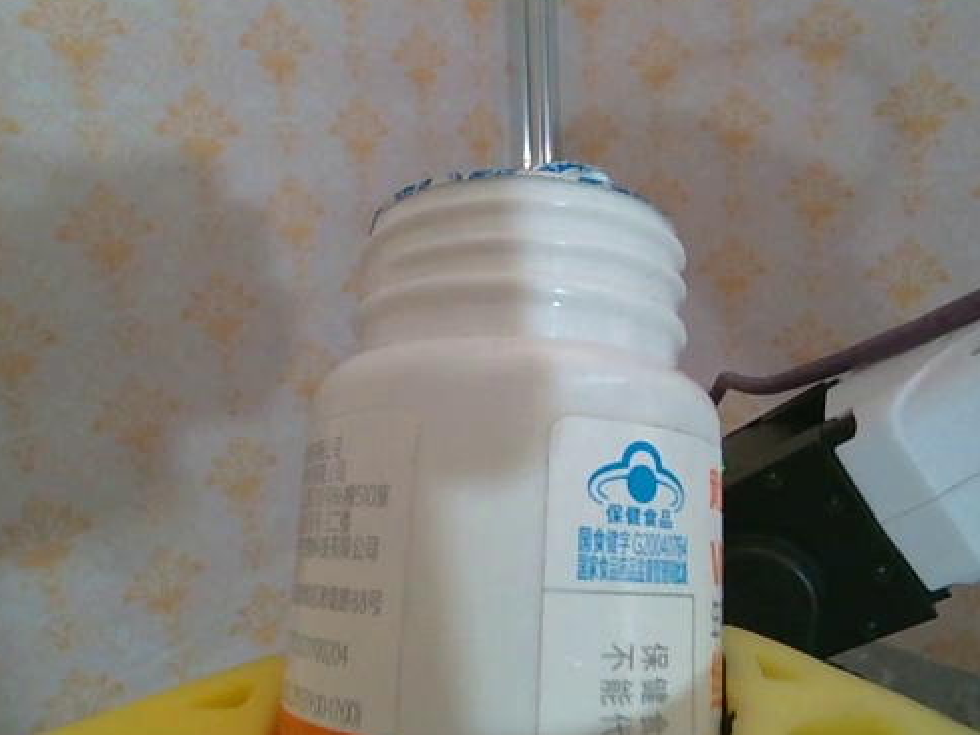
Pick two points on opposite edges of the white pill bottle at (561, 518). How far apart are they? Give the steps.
Real span ≈ 4.0 cm
Edges: (302, 518), (719, 518)
Span in pixels = 719 - 302 = 417 px
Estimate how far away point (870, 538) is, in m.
0.21
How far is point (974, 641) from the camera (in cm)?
62.8
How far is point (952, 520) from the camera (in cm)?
20.2
